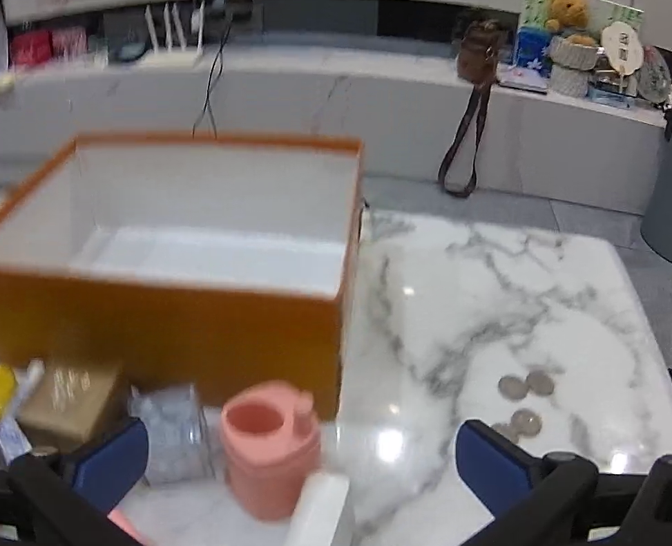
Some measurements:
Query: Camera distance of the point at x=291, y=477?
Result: 0.263 meters.
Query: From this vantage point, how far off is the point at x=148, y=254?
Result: 0.493 meters.
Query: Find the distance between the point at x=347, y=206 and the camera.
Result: 0.470 meters.
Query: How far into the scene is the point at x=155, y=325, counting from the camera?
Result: 0.301 meters.
